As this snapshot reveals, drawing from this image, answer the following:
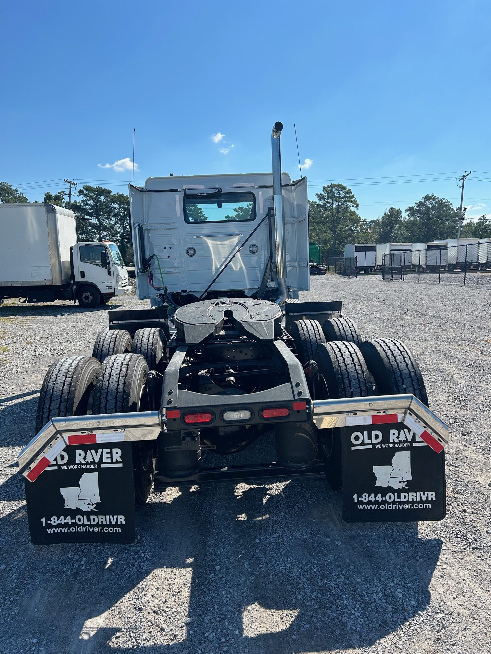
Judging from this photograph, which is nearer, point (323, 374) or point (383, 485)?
point (383, 485)

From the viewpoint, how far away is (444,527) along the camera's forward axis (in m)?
2.93

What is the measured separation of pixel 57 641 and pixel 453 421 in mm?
4216

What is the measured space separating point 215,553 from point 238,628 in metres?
0.61

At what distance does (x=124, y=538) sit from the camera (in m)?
2.60

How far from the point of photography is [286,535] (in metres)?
2.92

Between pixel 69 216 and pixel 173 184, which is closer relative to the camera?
pixel 173 184

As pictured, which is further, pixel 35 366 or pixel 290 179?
pixel 35 366

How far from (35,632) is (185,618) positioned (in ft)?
2.58

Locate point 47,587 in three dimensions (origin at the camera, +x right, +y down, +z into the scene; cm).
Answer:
(-120, 158, 252)

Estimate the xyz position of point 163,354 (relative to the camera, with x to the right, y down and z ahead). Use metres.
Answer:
(-1.02, 0.34, 5.14)

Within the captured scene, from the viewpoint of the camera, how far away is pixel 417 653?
199 centimetres

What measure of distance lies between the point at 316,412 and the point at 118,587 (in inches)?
62.6

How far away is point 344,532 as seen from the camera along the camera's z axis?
292cm

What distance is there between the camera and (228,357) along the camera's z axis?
12.4ft

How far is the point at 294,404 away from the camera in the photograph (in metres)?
2.58

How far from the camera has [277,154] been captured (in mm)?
4727

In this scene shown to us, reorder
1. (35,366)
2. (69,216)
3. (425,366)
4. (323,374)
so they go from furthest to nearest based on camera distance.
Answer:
(69,216) → (35,366) → (425,366) → (323,374)

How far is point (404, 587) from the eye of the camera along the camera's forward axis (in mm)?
2398

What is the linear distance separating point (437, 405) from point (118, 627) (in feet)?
14.1

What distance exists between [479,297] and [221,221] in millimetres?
14401

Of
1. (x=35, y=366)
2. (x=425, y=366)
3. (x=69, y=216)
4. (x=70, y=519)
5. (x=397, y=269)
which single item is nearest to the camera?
(x=70, y=519)

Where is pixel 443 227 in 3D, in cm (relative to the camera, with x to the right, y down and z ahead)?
(3698, -1863, 7762)
